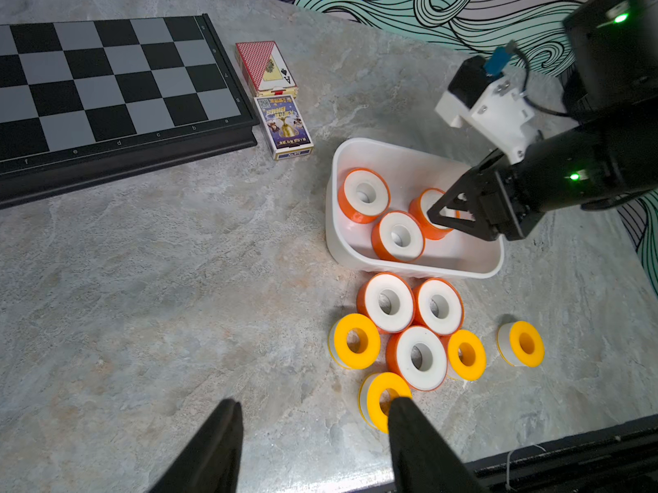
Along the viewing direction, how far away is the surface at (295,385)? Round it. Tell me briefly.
Measured from the camera, the surface at (295,385) is 0.31 m away.
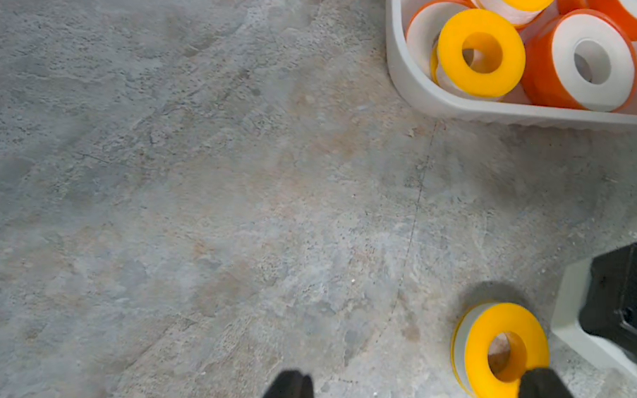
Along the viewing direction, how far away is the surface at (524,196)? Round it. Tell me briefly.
Measured from the camera, the surface at (524,196) is 0.33 m away.
